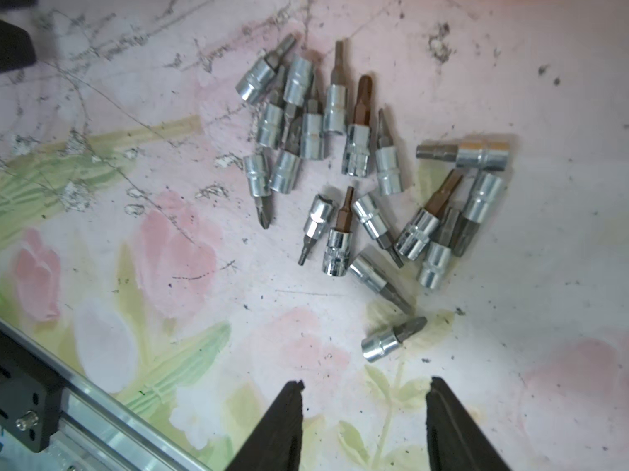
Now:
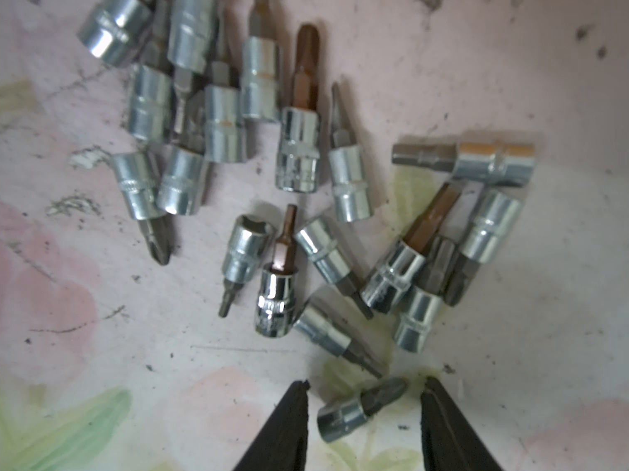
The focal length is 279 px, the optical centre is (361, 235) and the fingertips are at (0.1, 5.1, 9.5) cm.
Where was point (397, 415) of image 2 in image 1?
[421, 350]
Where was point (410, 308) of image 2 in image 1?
[428, 257]
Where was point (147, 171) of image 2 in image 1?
[262, 166]
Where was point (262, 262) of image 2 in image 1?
[329, 225]
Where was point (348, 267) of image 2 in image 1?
[386, 228]
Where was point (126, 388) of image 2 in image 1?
[228, 322]
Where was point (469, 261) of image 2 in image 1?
[469, 222]
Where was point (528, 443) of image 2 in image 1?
[526, 378]
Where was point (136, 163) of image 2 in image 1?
[257, 161]
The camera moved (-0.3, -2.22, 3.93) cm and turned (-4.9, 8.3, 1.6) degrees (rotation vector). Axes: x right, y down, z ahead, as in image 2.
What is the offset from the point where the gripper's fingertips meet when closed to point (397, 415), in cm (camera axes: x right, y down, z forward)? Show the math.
Match in image 1: (421, 350)
Lens distortion: small
Corrected for the turn = (421, 350) rotated by (4.9, -8.3, -1.6) degrees = (381, 320)
Disparity in y = 320 - 415 = -95 px
Pixels from centre = 320 - 235 = 85 px
Depth = (focal length * move down - pixels from centre * move ahead) / disparity = (279 * (-2.22) - 85 * 3.93) / (-95) = (-619.38 - 334.05) / (-95) = -953.43 / (-95) = 10.0 cm
Right of the camera: about 1.3 cm
Down from the camera: about 6.0 cm
Offset = (right, down, depth) - fingertips = (1.3, 6.0, 10.0) - (0.1, 5.1, 9.5) = (1.2, 0.9, 0.5) cm
Between the fingers? maybe
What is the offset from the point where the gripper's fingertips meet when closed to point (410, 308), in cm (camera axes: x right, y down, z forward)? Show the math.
Match in image 1: (428, 257)
Lens distortion: small
Corrected for the turn = (428, 257) rotated by (4.9, -8.3, -1.6) degrees = (387, 232)
Disparity in y = 232 - 308 = -76 px
Pixels from centre = 232 - 235 = -3 px
Depth = (focal length * move down - pixels from centre * move ahead) / disparity = (279 * (-2.22) - (-3) * 3.93) / (-76) = (-619.38 - (-11.79)) / (-76) = -607.59 / (-76) = 8.0 cm
Right of the camera: about 1.4 cm
Down from the camera: about 1.9 cm
Offset = (right, down, depth) - fingertips = (1.4, 1.9, 8.0) - (0.1, 5.1, 9.5) = (1.3, -3.2, -1.5) cm
Between the fingers? no
